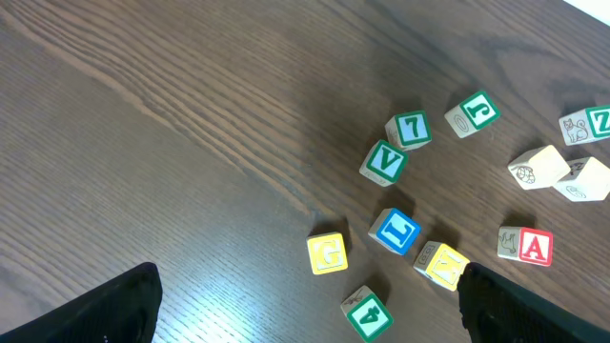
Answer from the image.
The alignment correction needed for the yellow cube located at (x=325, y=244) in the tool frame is 0.016 m right and 0.098 m down.
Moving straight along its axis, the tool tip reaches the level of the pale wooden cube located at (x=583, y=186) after 0.176 m.
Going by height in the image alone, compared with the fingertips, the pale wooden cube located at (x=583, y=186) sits higher.
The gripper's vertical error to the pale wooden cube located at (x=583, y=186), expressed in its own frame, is 0.063 m down.
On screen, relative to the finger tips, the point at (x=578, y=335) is lower.
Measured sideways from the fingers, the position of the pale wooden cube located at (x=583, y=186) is 0.253 m right.
